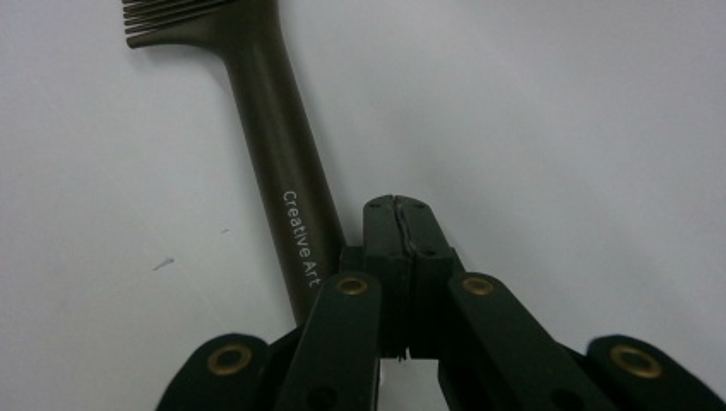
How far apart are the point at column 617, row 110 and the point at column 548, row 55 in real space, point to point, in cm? I'd say 3.2 cm.
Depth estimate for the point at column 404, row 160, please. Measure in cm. Depth: 12.2 cm.
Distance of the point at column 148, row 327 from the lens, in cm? It's about 10.5 cm away.
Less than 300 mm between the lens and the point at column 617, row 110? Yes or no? yes
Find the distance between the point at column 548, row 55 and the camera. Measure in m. The camera is 0.136 m from the point at column 548, row 55.
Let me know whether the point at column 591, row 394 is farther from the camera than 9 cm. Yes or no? no
